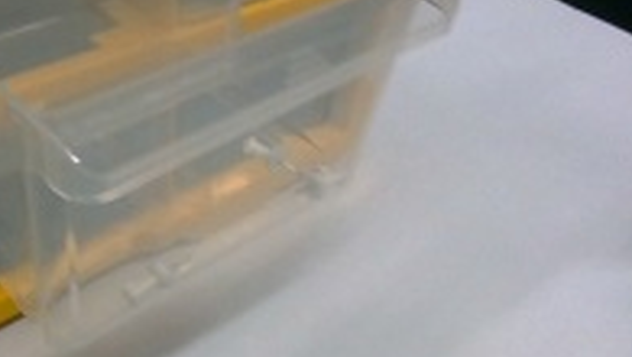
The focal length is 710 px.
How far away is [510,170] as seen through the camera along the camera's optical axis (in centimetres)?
45.2

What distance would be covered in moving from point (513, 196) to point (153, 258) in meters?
0.296

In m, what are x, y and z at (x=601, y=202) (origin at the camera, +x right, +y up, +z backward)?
(0.168, -0.015, -0.442)

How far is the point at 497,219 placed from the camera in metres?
0.415

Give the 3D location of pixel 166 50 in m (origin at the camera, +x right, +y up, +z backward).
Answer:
(-0.053, 0.045, -0.248)

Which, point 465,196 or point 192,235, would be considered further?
point 465,196

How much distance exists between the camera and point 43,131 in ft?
0.396

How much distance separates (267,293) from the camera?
343 millimetres

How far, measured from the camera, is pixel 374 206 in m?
0.406

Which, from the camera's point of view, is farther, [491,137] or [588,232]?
[491,137]

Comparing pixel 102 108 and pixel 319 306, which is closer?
pixel 102 108

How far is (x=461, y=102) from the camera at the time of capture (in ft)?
1.647

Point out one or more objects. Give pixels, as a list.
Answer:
- clear drawer (160,95)

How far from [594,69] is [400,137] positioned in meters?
0.194

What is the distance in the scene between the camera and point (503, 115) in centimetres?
49.7

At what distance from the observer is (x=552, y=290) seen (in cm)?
37.9

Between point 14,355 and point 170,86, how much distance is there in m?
0.212

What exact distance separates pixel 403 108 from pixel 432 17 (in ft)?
1.008
